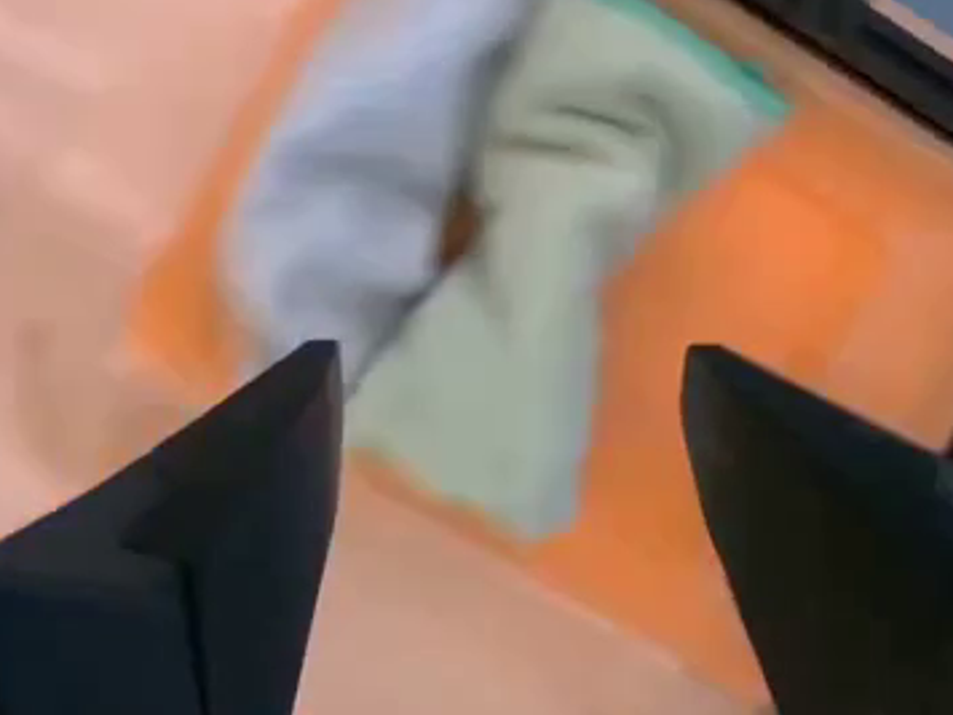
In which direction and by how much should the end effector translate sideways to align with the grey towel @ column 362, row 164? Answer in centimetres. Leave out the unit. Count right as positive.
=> -3.6
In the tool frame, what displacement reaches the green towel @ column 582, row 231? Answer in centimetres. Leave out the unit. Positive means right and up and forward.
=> [3.0, -3.2, 15.1]
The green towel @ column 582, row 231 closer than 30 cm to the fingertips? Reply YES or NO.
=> YES.
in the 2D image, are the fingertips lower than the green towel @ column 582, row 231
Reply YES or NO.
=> YES.
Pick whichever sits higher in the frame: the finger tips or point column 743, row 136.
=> Point column 743, row 136.
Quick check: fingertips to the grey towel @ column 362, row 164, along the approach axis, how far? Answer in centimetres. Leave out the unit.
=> 16.7
